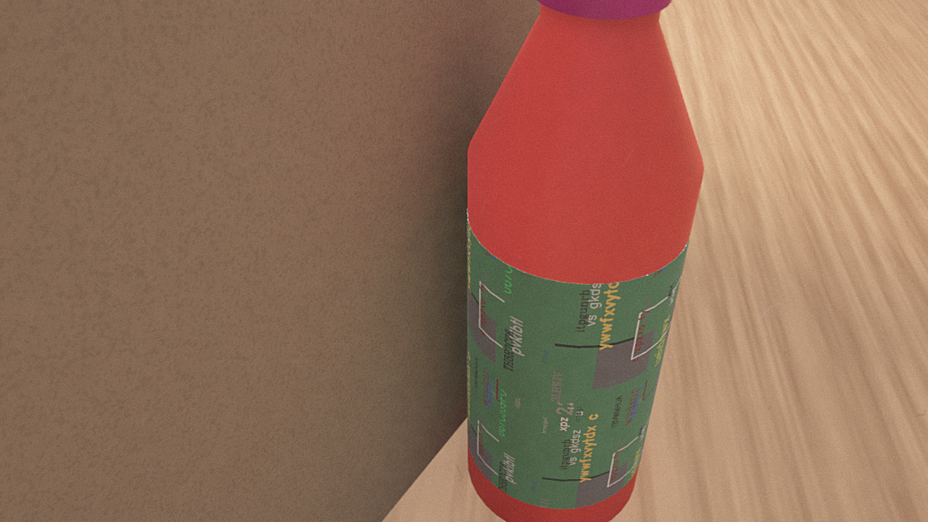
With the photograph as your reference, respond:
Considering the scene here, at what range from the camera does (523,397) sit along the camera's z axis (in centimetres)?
21.2

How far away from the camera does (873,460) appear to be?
27.1 centimetres

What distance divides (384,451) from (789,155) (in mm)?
303

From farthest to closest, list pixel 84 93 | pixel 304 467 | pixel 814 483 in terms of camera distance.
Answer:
pixel 814 483 → pixel 304 467 → pixel 84 93

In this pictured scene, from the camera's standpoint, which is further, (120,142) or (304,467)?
(304,467)

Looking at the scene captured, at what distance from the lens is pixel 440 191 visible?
0.211 meters

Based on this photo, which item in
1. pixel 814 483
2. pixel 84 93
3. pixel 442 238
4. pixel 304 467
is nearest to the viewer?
pixel 84 93

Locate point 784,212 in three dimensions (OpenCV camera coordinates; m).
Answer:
(0.158, -0.024, 0.387)

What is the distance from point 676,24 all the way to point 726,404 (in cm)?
36.8

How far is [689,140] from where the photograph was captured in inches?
7.08

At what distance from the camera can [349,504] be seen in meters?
0.229

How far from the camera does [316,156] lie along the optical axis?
16.1cm

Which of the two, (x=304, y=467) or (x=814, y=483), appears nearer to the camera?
(x=304, y=467)

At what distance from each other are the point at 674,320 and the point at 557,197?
0.173 m

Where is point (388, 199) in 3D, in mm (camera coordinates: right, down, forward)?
(-18, -15, 190)

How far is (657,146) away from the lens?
6.74 inches

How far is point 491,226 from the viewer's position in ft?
0.612

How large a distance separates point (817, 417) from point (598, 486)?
4.04 inches

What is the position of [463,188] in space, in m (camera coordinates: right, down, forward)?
(0.000, -0.020, 0.222)

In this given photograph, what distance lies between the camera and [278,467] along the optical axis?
18.9 centimetres

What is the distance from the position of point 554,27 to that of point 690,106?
1.091 ft

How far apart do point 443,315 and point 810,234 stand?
0.220 metres
